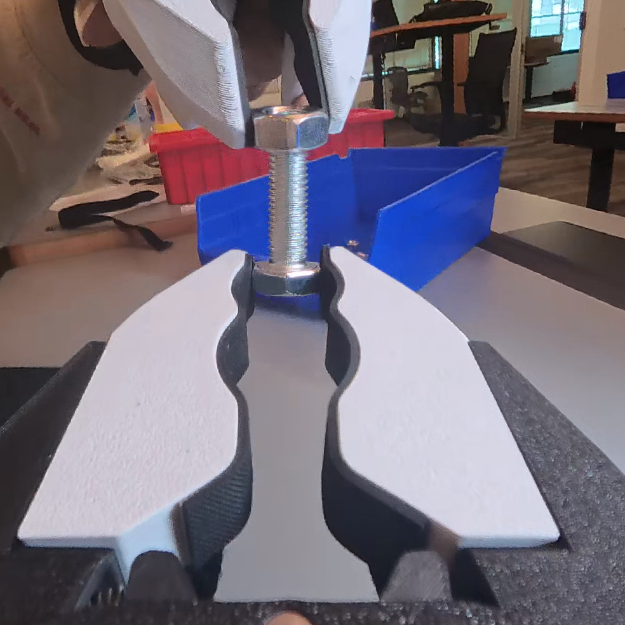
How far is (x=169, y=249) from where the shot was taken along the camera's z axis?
0.710 meters

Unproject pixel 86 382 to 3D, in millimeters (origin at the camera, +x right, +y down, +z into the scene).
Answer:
(-38, 11, 85)

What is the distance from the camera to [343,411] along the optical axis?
82 mm

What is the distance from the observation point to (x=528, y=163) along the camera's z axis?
4.561m

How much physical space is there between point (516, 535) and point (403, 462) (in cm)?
1.6

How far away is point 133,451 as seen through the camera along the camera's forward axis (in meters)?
0.074

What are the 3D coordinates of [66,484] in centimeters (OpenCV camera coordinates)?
(-3.4, 2.3, 6.9)

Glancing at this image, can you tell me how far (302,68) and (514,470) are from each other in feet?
0.338

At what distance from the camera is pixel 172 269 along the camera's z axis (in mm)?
624

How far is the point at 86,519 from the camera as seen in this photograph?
6.5cm

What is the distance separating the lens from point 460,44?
4.221 m

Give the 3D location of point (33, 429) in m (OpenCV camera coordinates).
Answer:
(-0.043, 0.017, 0.076)

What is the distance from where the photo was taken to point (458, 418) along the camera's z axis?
8.2 centimetres

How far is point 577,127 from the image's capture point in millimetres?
2096
